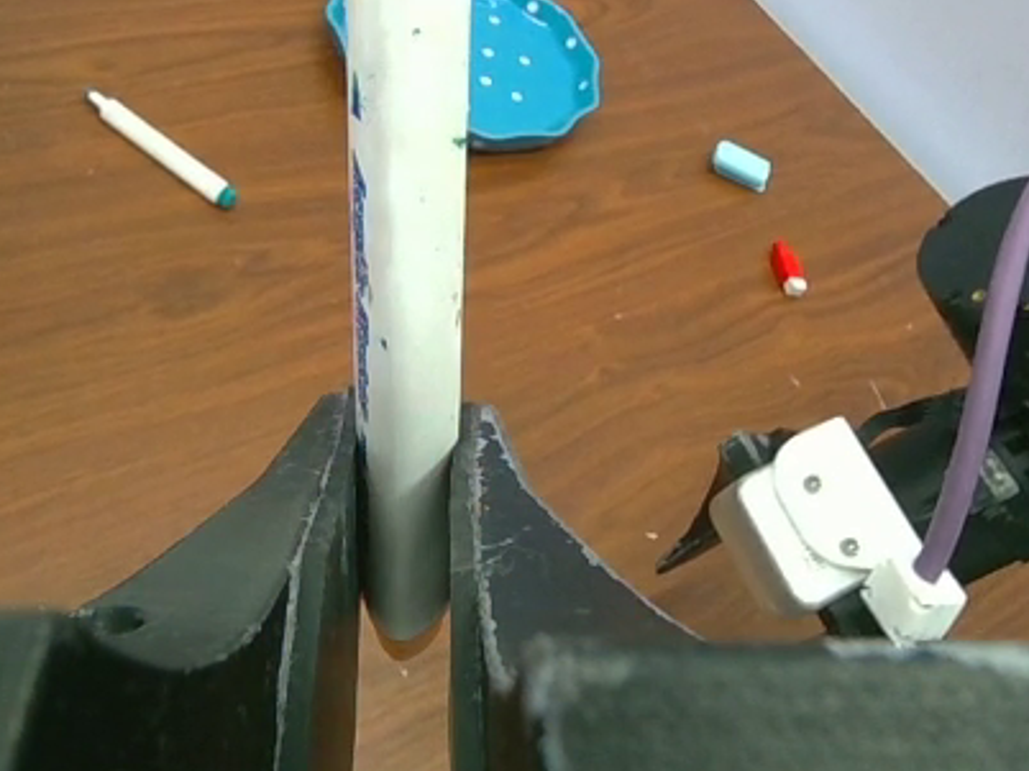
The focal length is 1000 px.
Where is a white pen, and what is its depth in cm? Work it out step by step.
Location: (405, 203)
Edges: (354, 192), (464, 192)
Size in the image = 464 - 354 = 110 px
Physical size ~ 1.1 cm
Depth = focal length * physical size / size in the image = 1000 * 1.1 / 110 = 10.0 cm
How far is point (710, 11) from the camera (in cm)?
87.1
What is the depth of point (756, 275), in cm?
66.1
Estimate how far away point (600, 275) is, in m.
0.612
